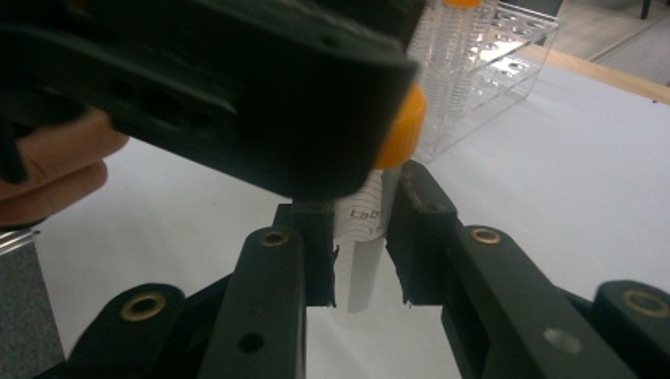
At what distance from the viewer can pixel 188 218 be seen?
0.225 m

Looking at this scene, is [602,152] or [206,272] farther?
[602,152]

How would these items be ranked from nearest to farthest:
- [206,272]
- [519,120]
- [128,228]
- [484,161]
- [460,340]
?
1. [460,340]
2. [206,272]
3. [128,228]
4. [484,161]
5. [519,120]

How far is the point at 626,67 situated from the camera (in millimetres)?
1932

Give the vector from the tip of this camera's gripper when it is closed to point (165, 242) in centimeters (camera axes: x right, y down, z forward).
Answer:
(-11.3, 2.4, 9.9)

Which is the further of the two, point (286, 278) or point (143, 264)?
point (143, 264)

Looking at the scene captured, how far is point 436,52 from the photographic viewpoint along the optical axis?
0.227m

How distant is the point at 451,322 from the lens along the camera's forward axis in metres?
0.079

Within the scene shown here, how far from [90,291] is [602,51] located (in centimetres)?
275.2

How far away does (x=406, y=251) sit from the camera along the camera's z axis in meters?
0.084

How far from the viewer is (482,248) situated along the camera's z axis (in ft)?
0.233

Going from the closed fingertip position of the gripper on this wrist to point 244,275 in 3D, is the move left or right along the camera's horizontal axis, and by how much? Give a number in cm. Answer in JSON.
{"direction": "left", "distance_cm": 2.6}

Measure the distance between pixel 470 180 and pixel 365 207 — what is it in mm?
191

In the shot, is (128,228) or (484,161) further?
(484,161)

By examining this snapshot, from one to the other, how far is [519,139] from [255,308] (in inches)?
11.56

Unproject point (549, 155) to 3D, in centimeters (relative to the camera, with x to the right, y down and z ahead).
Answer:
(17.3, -2.8, 27.4)

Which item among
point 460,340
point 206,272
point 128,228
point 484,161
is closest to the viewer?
point 460,340

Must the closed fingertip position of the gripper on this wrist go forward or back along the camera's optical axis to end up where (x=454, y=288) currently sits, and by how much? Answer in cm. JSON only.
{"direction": "back", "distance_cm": 3.4}

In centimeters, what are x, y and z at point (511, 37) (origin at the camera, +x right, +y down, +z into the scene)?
(14.1, -12.2, 27.1)

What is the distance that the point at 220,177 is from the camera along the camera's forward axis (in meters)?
0.253

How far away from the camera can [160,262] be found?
201 millimetres

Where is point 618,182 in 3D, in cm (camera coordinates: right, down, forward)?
(21.1, -0.6, 25.2)

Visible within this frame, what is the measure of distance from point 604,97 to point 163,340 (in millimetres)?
427

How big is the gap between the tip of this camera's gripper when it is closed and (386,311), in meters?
0.090

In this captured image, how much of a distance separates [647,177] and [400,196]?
0.276 m

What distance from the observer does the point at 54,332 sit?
17.2 centimetres
